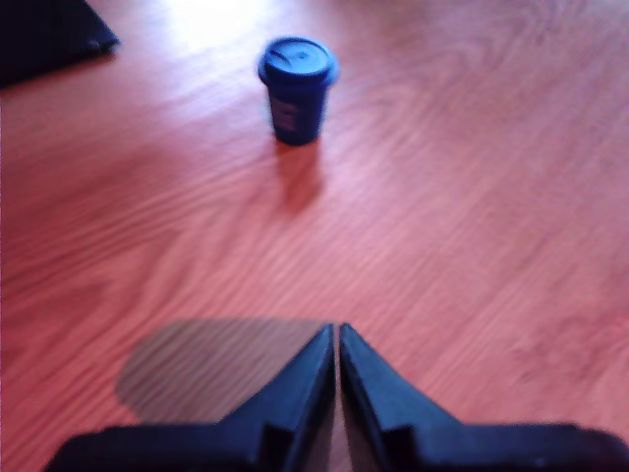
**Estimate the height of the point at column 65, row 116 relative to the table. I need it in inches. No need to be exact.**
Approximately 0 inches.

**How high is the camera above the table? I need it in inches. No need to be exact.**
Approximately 6 inches.

